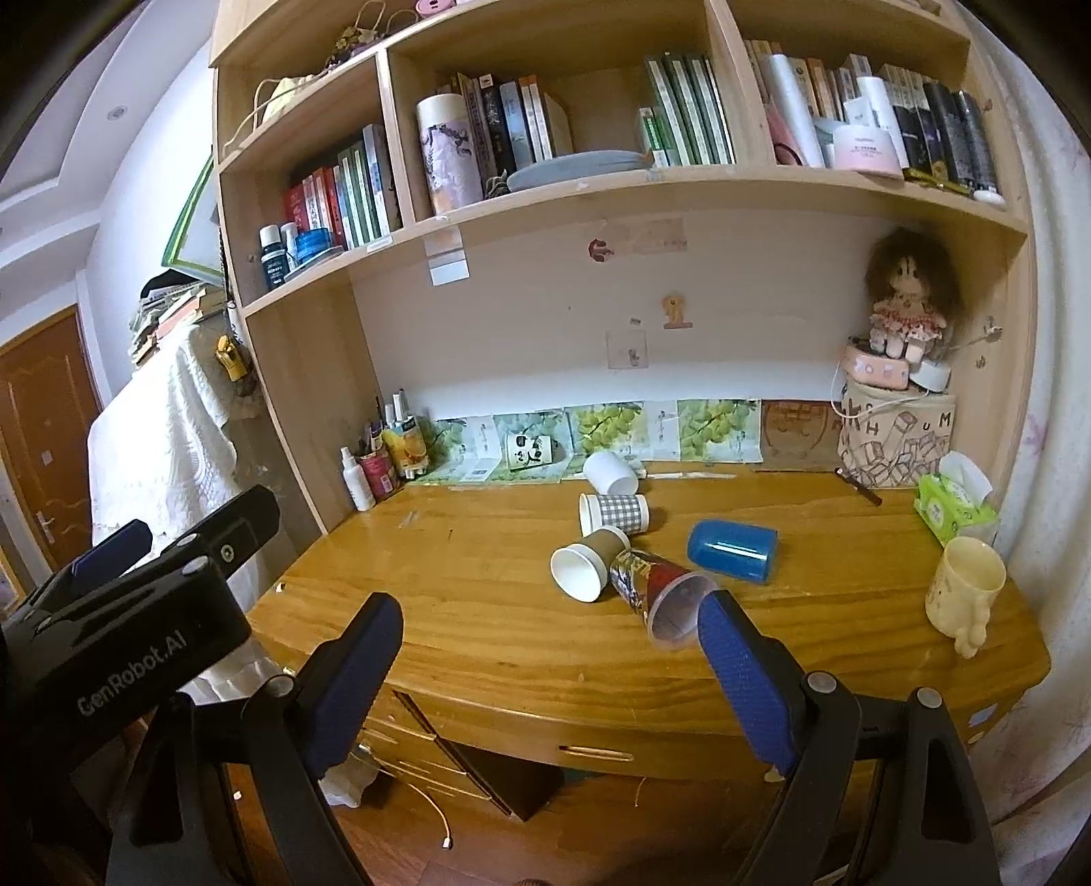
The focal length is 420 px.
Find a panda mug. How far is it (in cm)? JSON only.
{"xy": [529, 450], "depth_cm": 78.0}
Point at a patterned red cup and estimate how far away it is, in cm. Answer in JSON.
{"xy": [659, 593], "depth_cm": 37.4}
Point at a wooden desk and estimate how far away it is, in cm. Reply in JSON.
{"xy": [478, 613], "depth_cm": 49.2}
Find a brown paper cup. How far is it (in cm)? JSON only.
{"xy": [590, 562], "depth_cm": 45.0}
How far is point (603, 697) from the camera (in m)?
0.362
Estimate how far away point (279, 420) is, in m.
0.617
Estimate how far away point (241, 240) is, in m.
0.477
